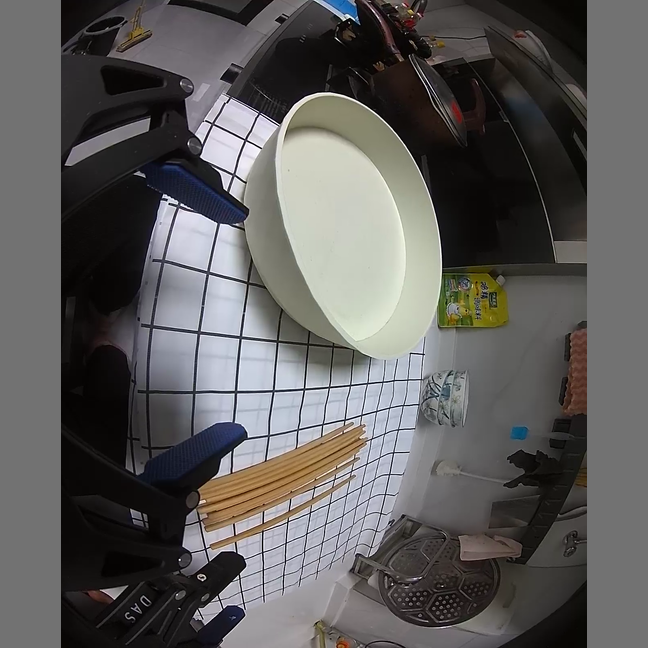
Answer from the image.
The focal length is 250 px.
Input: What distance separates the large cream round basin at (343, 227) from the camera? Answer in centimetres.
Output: 25.9 centimetres
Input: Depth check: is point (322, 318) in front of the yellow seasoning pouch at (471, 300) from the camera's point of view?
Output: Yes
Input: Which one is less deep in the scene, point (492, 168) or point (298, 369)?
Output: Point (298, 369)
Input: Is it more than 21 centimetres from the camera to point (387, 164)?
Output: Yes
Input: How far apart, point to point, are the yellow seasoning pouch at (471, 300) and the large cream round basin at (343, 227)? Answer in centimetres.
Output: 40.6 centimetres
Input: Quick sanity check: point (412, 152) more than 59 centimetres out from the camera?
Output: No
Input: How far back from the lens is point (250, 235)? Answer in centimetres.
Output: 18.0 centimetres
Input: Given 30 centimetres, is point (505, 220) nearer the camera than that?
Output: No
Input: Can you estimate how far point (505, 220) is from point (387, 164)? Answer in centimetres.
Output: 32.0 centimetres
